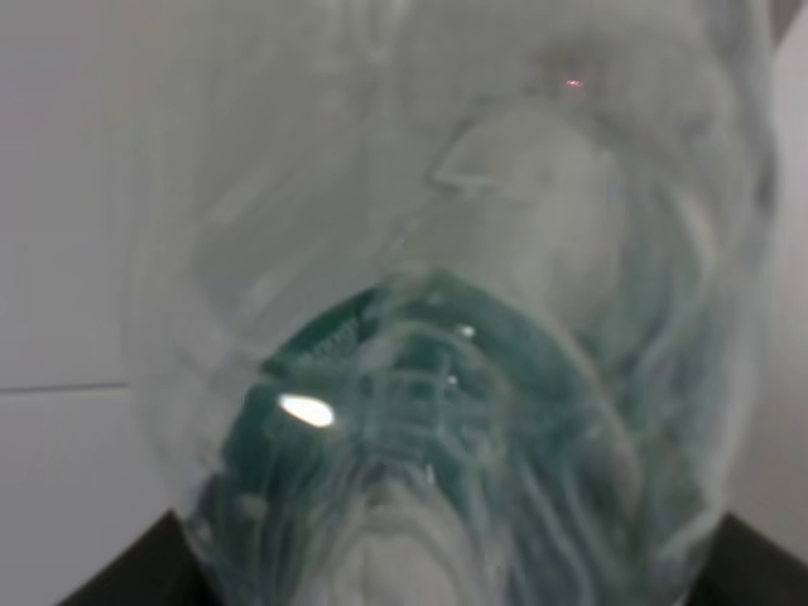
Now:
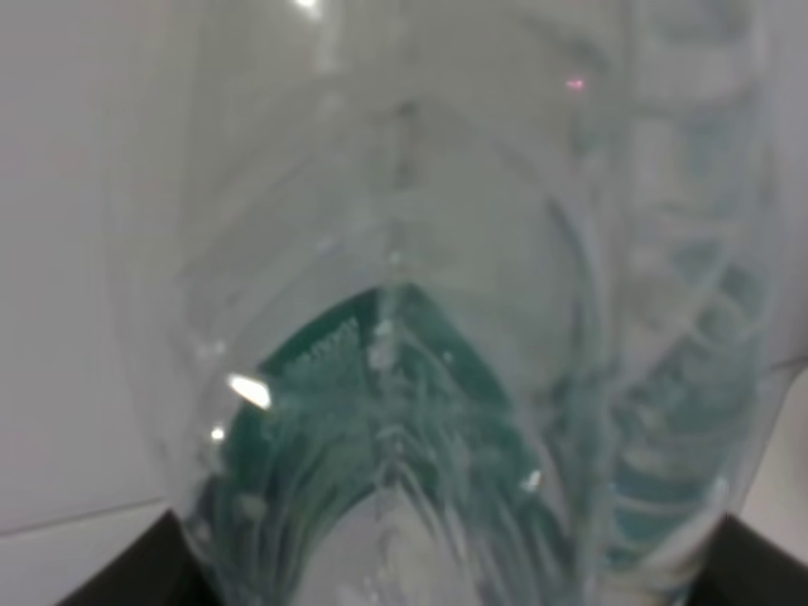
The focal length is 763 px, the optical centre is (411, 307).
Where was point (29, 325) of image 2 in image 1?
out of view
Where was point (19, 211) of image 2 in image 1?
out of view
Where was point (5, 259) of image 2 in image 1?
out of view
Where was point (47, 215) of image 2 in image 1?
out of view
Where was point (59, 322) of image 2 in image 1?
out of view
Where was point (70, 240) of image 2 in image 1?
out of view
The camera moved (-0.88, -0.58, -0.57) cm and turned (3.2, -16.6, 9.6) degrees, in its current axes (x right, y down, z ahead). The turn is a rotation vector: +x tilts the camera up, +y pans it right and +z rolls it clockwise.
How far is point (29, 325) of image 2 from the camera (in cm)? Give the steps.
Same point in image 1: out of view, so can't triangulate
Estimated depth ~ 22.3 cm
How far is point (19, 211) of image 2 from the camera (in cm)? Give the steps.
Same point in image 1: out of view, so can't triangulate
Estimated depth ~ 21.2 cm
